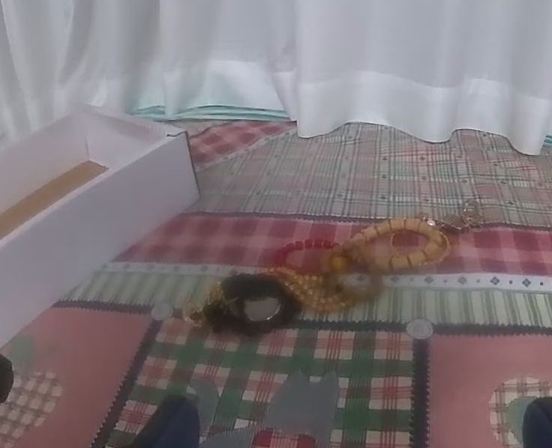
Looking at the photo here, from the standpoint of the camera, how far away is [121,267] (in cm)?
50.8

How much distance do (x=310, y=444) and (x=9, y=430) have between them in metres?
0.27

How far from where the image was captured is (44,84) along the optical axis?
885 millimetres

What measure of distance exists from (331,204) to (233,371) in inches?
10.12

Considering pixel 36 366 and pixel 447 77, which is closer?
pixel 36 366

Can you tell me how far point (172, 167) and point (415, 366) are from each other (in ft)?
1.20

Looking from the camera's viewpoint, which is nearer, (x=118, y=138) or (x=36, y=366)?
(x=36, y=366)

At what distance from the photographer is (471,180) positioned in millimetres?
566

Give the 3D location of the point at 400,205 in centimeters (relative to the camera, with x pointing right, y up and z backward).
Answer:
(14.7, 2.3, -53.6)

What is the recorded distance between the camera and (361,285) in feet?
1.42

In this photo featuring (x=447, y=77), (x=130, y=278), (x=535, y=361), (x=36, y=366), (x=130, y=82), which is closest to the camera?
(x=535, y=361)

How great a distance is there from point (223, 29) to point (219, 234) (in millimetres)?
443

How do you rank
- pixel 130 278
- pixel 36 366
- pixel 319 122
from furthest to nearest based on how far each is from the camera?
pixel 319 122 > pixel 130 278 > pixel 36 366

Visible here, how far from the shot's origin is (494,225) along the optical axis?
482 millimetres

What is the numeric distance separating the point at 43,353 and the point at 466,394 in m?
0.40

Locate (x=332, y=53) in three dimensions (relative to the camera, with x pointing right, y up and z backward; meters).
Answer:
(0.077, 0.257, -0.655)

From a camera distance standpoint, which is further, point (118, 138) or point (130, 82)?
point (130, 82)

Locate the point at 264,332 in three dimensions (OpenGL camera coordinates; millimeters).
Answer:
(-12, -95, -402)

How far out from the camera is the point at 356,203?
54.9cm

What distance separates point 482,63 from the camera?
61.9 centimetres

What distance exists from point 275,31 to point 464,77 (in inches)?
12.04

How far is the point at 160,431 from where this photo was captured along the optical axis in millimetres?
94

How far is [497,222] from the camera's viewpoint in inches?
19.23
